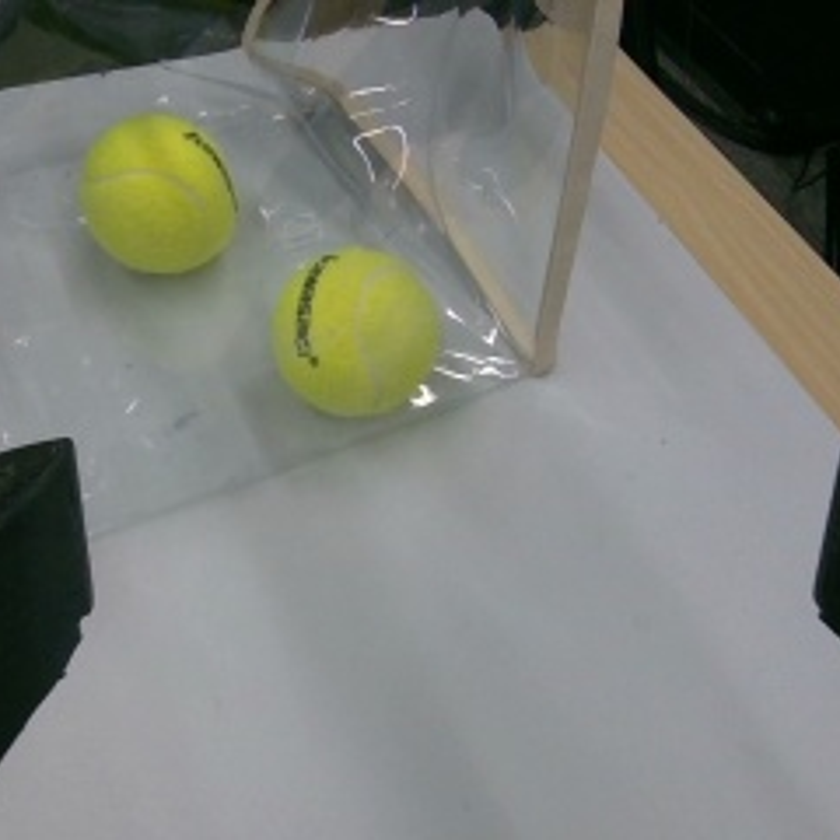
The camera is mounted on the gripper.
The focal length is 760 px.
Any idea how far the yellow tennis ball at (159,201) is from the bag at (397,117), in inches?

6.6 inches

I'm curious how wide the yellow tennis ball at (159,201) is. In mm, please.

62 millimetres

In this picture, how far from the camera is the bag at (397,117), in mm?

423 millimetres

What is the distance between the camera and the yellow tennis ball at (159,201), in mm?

311 millimetres

